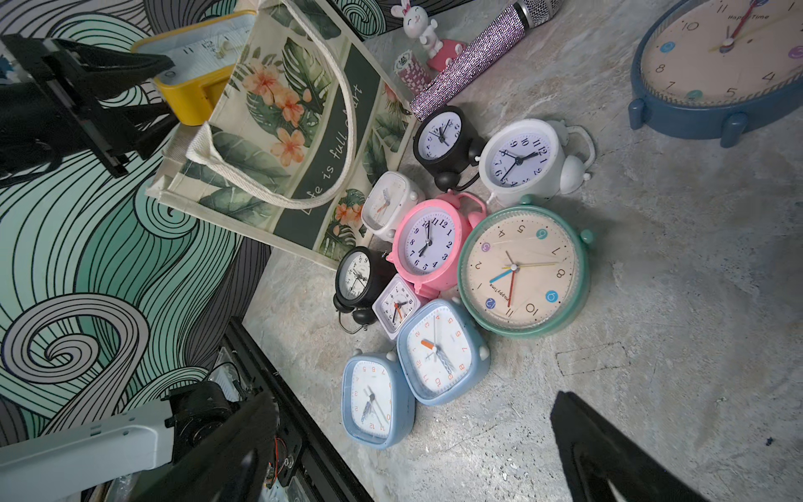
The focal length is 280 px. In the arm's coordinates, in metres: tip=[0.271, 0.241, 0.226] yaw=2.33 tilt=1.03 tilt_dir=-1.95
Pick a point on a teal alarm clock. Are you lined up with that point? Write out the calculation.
Teal alarm clock: pixel (522, 270)
Where the gripper would land if it went straight down: (548, 396)
Gap right in the image ≈ 0.001 m
Gap up in the image ≈ 0.106 m
Image right, in the arm's axes = (cos(yaw), sin(yaw)) = (cos(2.33), sin(2.33)) = (-0.688, 0.725)
Image up, in the arm's axes = (-sin(yaw), cos(yaw)) = (-0.725, -0.688)
Move = gap right × image right + gap up × image up = 0.001 × (-0.688, 0.725) + 0.106 × (-0.725, -0.688) = (-0.078, -0.072) m
Goal = tip + move = (0.271, 0.241) + (-0.078, -0.072) = (0.193, 0.169) m
Length of the move = √((-0.078)² + (-0.072)²) = 0.106 m
Lined up (within 0.02 m)? 0.106 ≥ 0.02, so no
